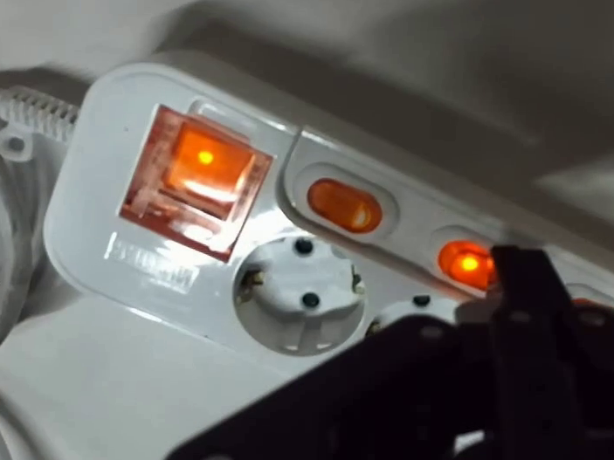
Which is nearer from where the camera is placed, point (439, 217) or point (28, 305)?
point (439, 217)

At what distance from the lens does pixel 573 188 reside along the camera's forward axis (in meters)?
0.209

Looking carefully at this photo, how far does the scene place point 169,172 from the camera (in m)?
0.187

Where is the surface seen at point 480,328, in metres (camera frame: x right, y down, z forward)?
(0.036, 0.021, 0.130)

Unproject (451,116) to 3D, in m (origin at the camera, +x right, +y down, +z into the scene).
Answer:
(0.048, -0.038, 0.207)

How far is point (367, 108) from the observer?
21.0cm

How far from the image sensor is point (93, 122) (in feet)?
0.599

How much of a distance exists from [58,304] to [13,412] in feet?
0.175

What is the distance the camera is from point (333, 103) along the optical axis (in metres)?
0.211

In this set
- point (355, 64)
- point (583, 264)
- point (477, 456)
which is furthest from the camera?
point (355, 64)

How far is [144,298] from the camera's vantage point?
0.659 ft

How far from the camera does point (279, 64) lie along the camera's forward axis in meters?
0.210

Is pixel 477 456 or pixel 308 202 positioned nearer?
pixel 477 456

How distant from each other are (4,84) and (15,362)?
0.104m

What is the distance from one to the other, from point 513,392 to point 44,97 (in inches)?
6.77

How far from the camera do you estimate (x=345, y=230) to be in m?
0.187

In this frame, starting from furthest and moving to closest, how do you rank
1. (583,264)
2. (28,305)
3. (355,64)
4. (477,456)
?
(28,305), (355,64), (583,264), (477,456)

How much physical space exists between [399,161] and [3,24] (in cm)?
13.3

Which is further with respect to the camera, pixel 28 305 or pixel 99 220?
pixel 28 305

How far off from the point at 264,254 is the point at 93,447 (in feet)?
0.405

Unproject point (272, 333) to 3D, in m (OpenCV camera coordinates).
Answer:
(-0.010, 0.033, 0.207)

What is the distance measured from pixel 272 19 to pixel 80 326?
0.435 ft

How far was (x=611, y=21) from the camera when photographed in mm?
189
